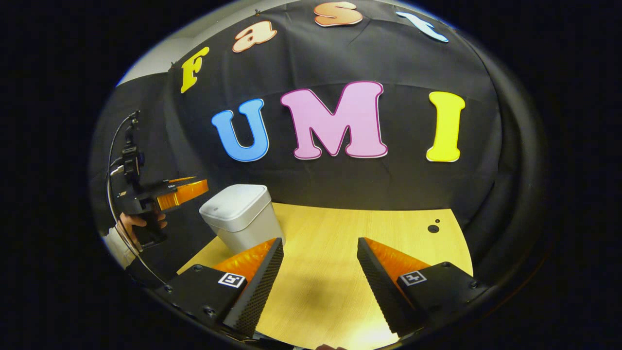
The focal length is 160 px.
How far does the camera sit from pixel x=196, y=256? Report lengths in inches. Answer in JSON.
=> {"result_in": 20.7}
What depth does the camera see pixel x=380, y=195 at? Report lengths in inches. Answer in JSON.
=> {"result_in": 24.7}
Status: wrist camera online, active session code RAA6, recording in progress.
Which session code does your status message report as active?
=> The active session code is RAA6.
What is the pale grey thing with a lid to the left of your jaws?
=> A small lidded bin
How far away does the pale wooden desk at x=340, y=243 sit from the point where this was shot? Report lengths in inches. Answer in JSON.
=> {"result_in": 22.1}
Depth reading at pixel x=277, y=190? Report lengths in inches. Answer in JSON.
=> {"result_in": 32.1}
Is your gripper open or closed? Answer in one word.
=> Open
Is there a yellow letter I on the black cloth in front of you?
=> Yes, there is.
